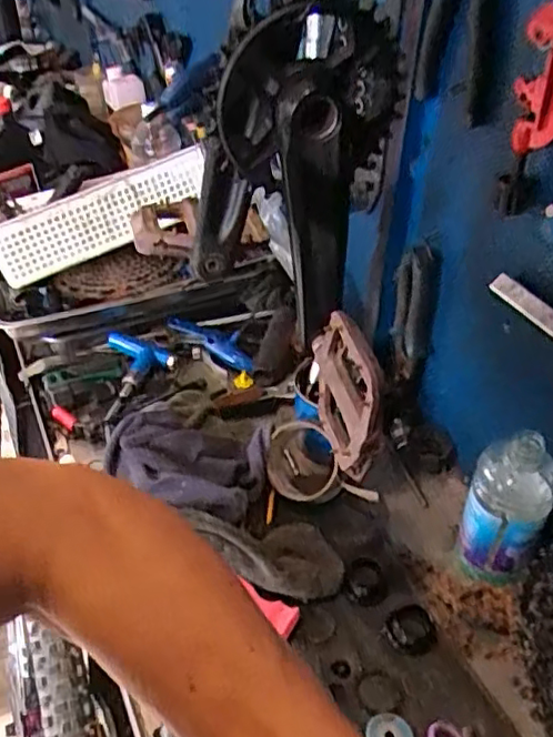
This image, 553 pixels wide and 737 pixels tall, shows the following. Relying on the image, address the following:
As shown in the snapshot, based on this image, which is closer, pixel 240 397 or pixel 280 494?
pixel 280 494

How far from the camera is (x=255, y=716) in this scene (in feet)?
0.970

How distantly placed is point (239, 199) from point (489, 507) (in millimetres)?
361

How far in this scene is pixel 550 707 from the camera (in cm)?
57.1

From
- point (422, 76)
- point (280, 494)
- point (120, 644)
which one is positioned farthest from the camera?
point (280, 494)

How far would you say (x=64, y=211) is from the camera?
0.872 m

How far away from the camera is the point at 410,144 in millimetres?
711

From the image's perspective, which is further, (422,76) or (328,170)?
(422,76)

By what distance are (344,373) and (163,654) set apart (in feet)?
0.856

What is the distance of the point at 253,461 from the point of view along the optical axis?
0.704 meters

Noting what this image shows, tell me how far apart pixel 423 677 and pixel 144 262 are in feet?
2.094

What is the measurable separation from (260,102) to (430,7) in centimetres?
28.8

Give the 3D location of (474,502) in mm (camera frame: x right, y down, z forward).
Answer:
(184, 124, 634)

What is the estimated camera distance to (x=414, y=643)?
0.616m

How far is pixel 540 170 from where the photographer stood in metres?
0.558

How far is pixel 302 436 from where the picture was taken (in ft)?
2.627

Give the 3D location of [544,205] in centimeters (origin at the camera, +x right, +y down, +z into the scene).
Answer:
(21.3, -12.9, 55.6)

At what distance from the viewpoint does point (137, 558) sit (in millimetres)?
309

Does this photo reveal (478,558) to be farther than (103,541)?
Yes

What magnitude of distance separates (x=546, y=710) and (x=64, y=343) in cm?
70.9

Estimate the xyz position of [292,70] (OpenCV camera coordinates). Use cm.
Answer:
(0.9, -17.8, 41.6)

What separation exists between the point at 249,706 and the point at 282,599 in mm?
345

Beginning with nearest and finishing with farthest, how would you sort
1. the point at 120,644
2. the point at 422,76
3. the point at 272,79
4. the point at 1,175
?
the point at 120,644, the point at 272,79, the point at 422,76, the point at 1,175
